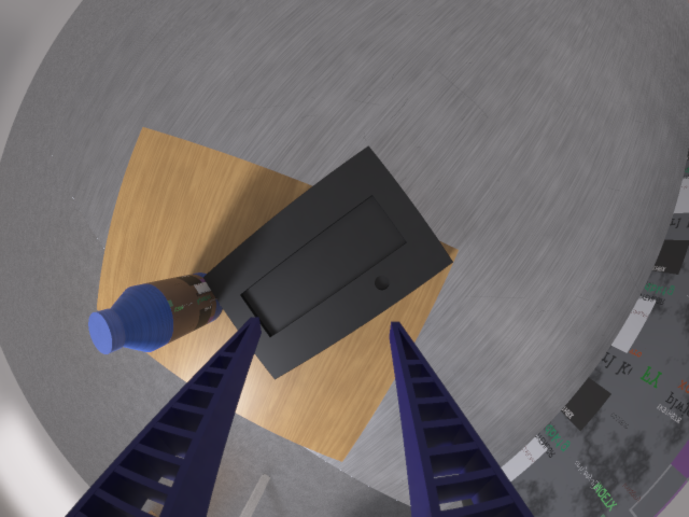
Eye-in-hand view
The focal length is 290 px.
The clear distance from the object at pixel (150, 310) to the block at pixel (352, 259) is 0.7 cm.
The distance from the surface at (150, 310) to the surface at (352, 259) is 16.2 cm.
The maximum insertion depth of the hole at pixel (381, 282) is 0.4 cm.
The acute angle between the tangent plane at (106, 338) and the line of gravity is 89°.
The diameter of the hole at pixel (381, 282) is 1.2 cm.
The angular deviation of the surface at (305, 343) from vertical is 90°.
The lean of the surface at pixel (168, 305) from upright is 0°.
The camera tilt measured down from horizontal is 82°.
